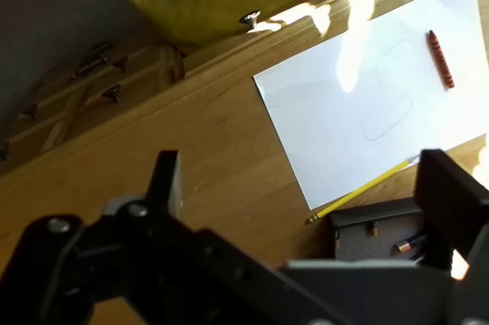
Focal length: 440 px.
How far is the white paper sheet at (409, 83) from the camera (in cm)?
55.5
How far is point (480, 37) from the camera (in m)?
0.549
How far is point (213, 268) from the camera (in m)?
0.086
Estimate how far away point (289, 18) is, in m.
0.547
